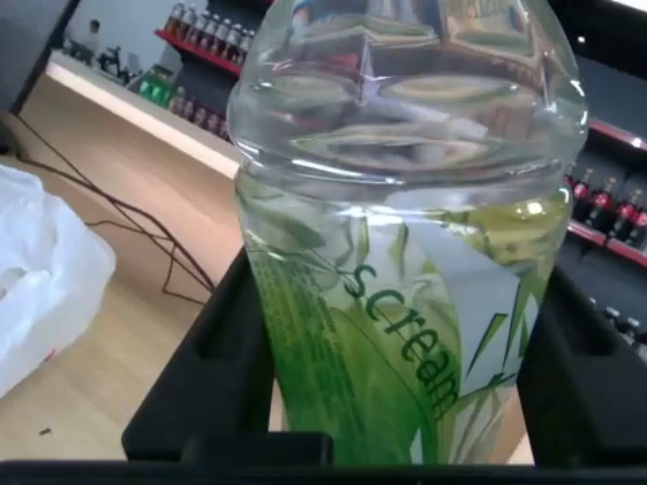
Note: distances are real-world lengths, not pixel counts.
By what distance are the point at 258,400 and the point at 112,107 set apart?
0.574m

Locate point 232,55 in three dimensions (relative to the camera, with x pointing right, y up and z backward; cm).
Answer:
(-42.1, 87.5, -211.1)

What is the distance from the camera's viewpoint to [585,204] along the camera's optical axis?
1.653 m

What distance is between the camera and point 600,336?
8.2 cm

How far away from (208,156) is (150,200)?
20.7 centimetres

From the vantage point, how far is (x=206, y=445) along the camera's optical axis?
64mm

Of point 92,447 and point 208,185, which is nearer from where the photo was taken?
point 92,447

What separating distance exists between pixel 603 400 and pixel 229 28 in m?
2.307

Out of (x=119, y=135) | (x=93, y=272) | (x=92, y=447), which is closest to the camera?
(x=92, y=447)

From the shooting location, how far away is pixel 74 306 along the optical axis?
316mm

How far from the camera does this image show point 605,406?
68 millimetres

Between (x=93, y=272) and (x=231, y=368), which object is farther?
(x=93, y=272)

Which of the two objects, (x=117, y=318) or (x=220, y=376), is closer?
(x=220, y=376)

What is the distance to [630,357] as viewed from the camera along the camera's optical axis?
76mm

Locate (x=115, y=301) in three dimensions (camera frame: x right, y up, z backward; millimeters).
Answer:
(-216, -61, -479)

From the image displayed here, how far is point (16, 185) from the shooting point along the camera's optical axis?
420 millimetres

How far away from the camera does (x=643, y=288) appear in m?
1.670

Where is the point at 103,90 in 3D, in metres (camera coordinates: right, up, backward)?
(-0.271, 0.188, -0.570)

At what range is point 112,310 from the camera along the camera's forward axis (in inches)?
18.15

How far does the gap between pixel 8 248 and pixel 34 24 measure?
0.374 metres

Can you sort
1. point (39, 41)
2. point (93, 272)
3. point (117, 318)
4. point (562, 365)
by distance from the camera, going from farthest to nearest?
point (39, 41)
point (117, 318)
point (93, 272)
point (562, 365)

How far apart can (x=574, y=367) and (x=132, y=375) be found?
1.244 feet

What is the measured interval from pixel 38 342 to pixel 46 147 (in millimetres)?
558
